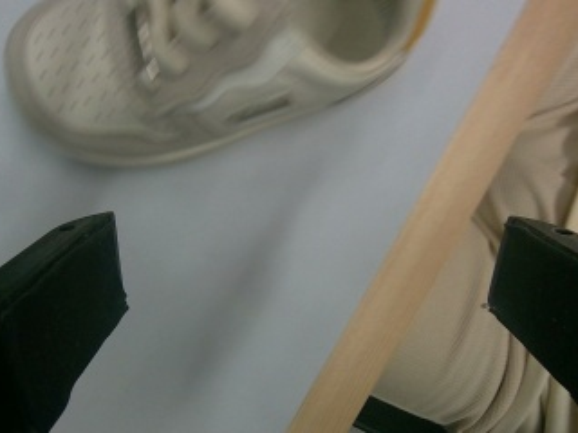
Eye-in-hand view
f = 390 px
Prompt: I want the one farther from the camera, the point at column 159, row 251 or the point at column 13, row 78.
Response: The point at column 159, row 251

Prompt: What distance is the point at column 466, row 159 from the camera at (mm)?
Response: Around 218 millimetres

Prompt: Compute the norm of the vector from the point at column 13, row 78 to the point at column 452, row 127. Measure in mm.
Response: Around 186 millimetres

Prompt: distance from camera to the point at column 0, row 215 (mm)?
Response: Around 167 millimetres

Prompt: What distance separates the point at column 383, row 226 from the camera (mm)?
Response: Around 193 millimetres

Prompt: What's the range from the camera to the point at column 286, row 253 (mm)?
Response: Around 187 millimetres

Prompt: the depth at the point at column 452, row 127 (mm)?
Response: Around 193 millimetres

